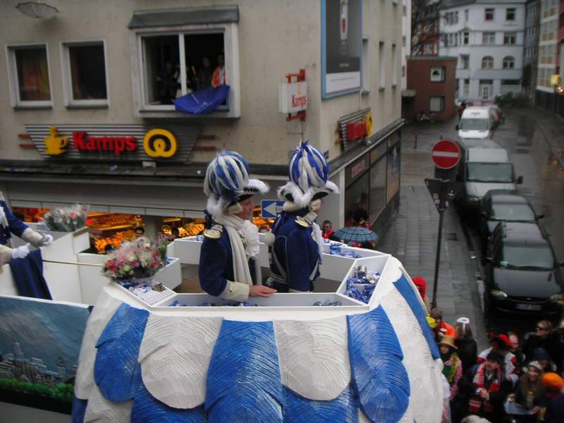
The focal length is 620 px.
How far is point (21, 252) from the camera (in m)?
4.555
